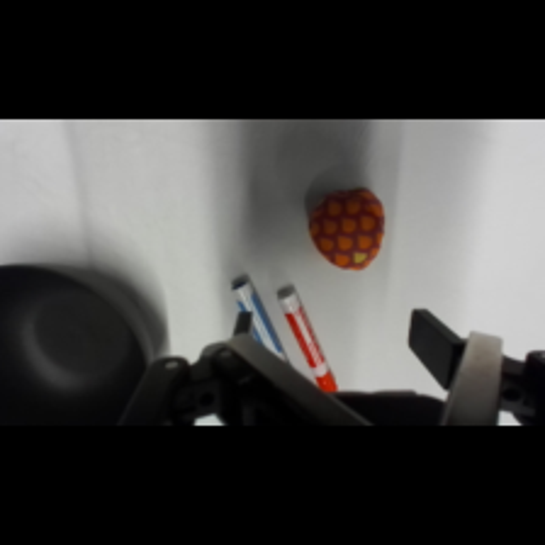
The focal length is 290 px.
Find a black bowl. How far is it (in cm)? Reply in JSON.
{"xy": [66, 346], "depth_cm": 28.9}
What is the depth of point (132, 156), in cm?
25.0
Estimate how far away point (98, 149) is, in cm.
24.8
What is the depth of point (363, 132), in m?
0.251
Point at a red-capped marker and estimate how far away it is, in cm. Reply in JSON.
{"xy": [305, 341], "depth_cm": 28.4}
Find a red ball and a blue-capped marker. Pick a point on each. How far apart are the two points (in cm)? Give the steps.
Red ball: at (346, 227), depth ≈ 21.8 cm
Blue-capped marker: at (259, 319), depth ≈ 27.7 cm
Gap across the image ≈ 10.3 cm
Depth gap = 27.7 − 21.8 = 5.9 cm
Total distance = √(gap across the image² + depth gap²) = √(10.3² + 5.9²) = 11.9 cm
